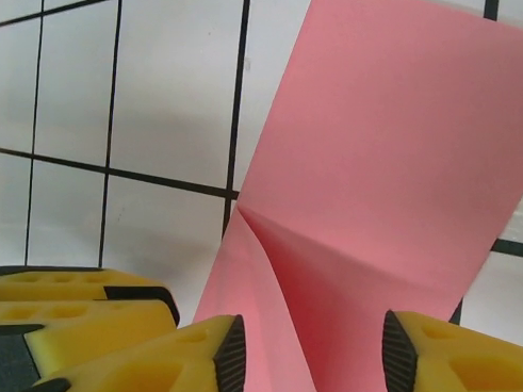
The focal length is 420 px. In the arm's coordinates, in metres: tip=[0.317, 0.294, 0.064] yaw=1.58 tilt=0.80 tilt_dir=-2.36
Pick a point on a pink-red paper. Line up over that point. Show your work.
Pink-red paper: at (418, 116)
Where the gripper would land: (409, 295)
Error right in the image ~ 0.006 m
Error up in the image ~ 0.057 m
Image right, in the arm's axes = (cos(yaw), sin(yaw)) = (cos(1.58), sin(1.58)) = (-0.009, 1.000)
Image up, in the arm's axes = (-sin(yaw), cos(yaw)) = (-1.000, -0.009)
Move = error right * image right + error up * image up = 0.006 * (-0.009, 1.000) + 0.057 * (-1.000, -0.009) = (-0.057, 0.005) m
Target = tip + move = (0.317, 0.294) + (-0.057, 0.005) = (0.260, 0.299) m
Length of the move = sqrt((-0.057)**2 + 0.005**2) = 0.057 m
Already lined up (within 0.02 m)? 0.057 >= 0.02, so no
